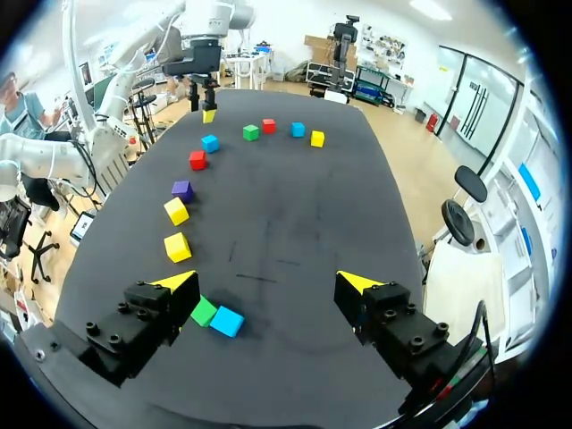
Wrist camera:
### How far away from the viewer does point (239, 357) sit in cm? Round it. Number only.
18

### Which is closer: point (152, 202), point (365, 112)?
point (152, 202)

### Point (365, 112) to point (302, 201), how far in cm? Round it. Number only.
327

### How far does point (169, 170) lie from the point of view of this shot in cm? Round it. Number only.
39

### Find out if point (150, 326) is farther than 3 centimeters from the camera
Yes

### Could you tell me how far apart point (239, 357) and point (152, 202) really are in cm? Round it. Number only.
32

